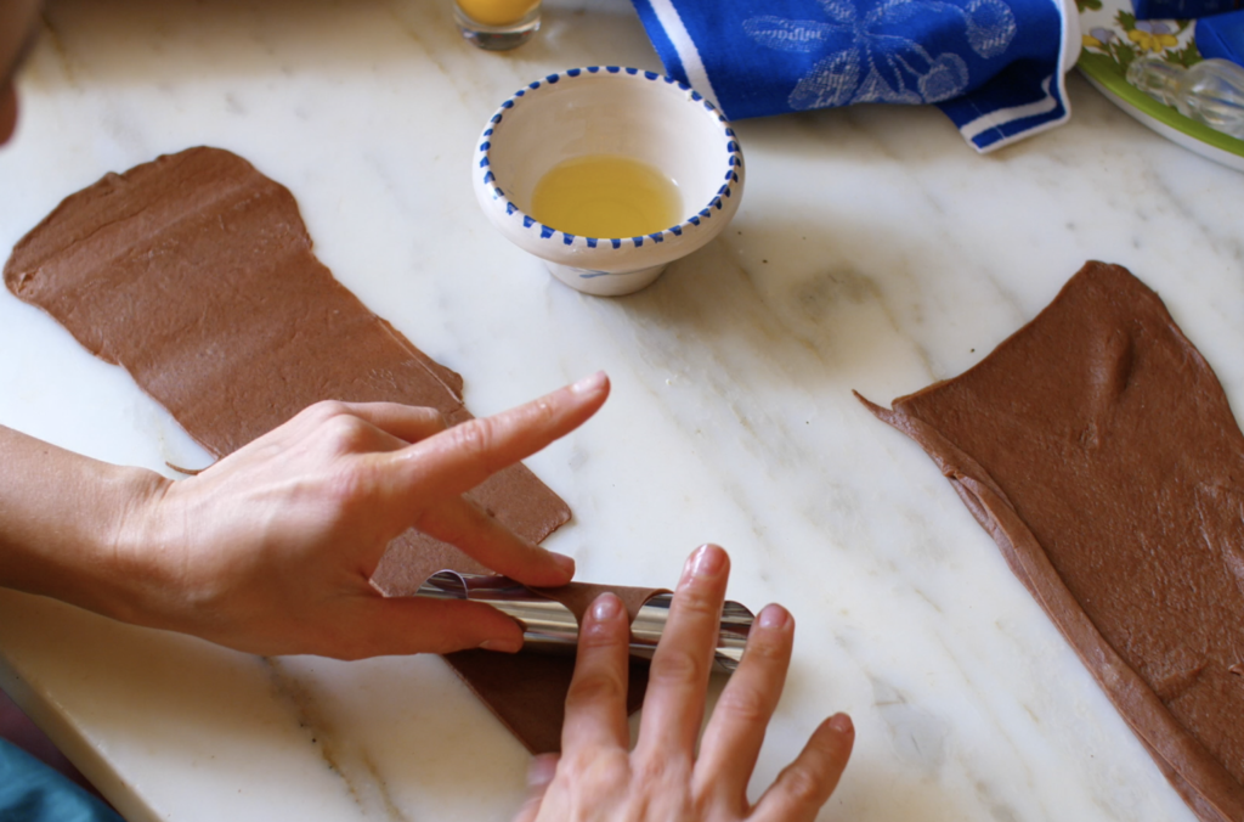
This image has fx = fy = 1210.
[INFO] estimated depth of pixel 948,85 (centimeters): 58.1
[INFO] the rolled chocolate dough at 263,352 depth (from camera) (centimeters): 48.5
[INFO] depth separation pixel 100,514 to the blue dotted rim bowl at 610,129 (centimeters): 13.4
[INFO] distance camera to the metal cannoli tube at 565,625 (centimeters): 41.2
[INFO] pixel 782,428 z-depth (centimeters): 48.5
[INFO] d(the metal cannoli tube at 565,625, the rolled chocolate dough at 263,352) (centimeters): 17.3
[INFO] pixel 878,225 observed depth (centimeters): 55.2
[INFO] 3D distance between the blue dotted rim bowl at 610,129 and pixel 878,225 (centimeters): 13.0
